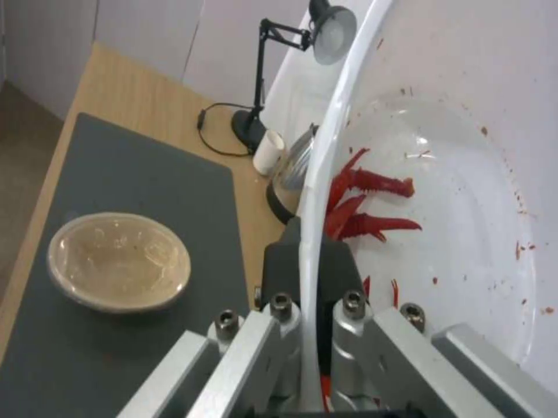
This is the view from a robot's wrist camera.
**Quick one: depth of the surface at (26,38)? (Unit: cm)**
About 129.8 cm

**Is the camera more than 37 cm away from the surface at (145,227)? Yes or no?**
Yes

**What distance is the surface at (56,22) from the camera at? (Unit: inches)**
About 49.4 in

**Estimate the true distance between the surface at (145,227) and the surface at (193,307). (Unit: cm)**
About 15.3 cm

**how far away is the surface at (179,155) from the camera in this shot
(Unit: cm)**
About 77.4 cm

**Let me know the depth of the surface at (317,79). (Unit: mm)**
About 1062 mm

